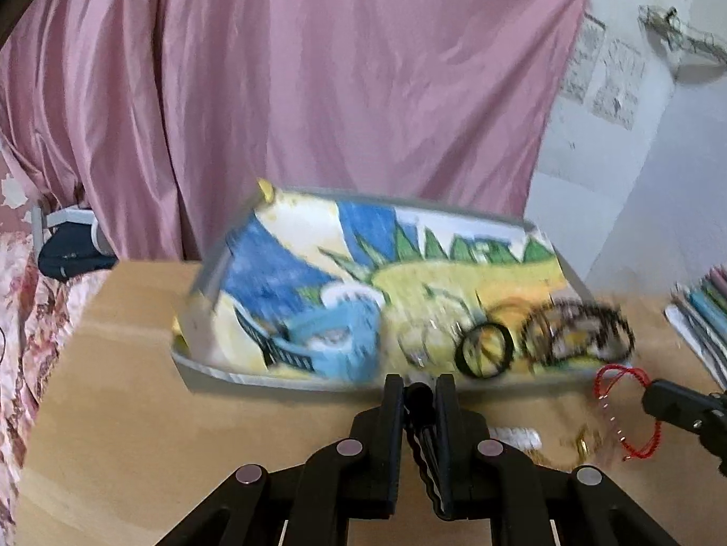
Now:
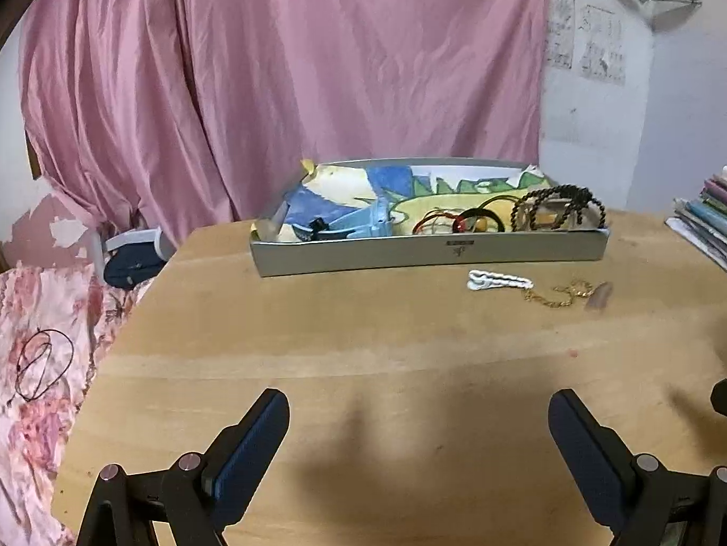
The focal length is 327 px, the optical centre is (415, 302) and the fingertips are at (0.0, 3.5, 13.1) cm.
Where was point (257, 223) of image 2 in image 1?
[186, 302]
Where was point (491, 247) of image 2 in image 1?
[504, 395]
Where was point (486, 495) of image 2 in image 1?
out of view
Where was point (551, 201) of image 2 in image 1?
[578, 323]
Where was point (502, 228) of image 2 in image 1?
[510, 344]
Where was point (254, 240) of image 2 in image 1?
[178, 351]
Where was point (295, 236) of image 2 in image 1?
[238, 329]
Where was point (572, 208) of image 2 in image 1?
[599, 333]
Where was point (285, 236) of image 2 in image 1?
[225, 321]
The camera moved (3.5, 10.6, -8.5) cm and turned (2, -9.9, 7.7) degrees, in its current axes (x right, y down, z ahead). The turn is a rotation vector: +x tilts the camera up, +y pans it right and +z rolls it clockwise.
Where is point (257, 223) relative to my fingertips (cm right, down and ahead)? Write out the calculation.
Same point in image 1: (186, 302)
Lens distortion: too large to triangulate
Depth by eye ≈ 27.5 cm
Right of the camera ≈ -14.9 cm
Down from the camera ≈ -7.4 cm
Offset = (right, down, depth) - fingertips = (-14.9, -7.4, 27.5) - (0.0, 3.5, 13.1) = (-14.9, -10.9, 14.4) cm
Between the fingers? no
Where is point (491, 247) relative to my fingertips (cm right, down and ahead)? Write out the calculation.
Same point in image 1: (504, 395)
Lens distortion: small
Without the rotation = (504, 395) rotated by (-2, 9.9, -7.7) degrees = (583, 397)
Disparity in y = 397 - 247 = 150 px
Pixels from centre = 397 - 302 = 95 px
Depth = (focal length × move down - pixels from centre × move ahead) / disparity = (327 × 10.6 - 95 × (-8.5)) / 150 = (3466.2 - (-807.5)) / 150 = 4273.7 / 150 = 28.5 cm
Right of the camera ≈ 6.8 cm
Down from the camera ≈ -4.9 cm
Offset = (right, down, depth) - fingertips = (6.8, -4.9, 28.5) - (0.0, 3.5, 13.1) = (6.8, -8.4, 15.4) cm
Between the fingers? no
